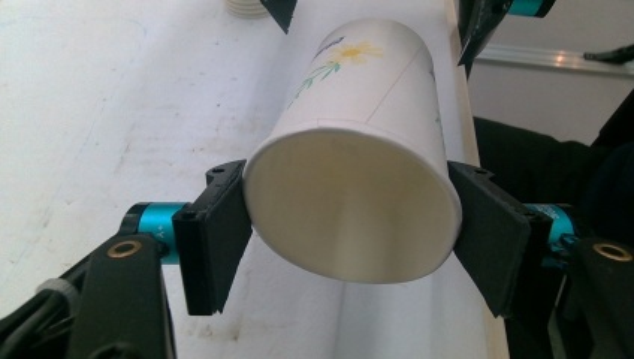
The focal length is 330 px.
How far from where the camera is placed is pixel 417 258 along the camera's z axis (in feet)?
0.29

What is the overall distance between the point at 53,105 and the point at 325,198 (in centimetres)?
32.1

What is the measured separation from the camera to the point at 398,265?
0.302ft

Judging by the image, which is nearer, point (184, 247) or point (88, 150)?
point (184, 247)

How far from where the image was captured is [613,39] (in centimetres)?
103.1

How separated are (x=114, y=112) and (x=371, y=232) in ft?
0.92

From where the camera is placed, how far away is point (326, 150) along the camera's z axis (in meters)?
0.08

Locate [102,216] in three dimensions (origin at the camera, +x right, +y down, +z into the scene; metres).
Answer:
(-0.154, 0.026, 0.231)

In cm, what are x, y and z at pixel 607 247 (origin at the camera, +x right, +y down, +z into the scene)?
(6.2, 1.5, 6.9)

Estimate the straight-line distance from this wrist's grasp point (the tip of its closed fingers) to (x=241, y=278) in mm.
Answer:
120

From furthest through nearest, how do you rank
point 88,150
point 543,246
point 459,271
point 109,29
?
point 109,29, point 88,150, point 459,271, point 543,246

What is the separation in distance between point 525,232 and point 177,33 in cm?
36.0

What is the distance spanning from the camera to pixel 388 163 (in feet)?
0.26

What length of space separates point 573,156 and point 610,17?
1168mm

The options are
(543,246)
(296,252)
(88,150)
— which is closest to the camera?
(543,246)

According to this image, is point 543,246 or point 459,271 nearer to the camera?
point 543,246

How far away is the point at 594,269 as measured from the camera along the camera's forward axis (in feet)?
0.20

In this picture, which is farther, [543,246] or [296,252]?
[296,252]

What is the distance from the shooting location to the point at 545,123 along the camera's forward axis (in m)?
0.89

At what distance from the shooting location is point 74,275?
0.224 ft

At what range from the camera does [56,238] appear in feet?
0.74

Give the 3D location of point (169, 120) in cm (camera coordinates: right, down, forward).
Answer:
(-12.4, -5.0, 27.2)

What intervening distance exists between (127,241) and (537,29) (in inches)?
53.68

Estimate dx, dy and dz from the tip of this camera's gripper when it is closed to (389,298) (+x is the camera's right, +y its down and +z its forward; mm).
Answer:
(34, 64, 80)

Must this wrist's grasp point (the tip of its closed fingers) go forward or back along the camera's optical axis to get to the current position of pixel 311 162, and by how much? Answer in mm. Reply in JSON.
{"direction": "back", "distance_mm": 31}

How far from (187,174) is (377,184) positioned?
0.20 metres

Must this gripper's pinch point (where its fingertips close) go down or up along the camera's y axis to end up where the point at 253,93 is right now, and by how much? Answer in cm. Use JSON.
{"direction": "up", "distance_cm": 8.2}
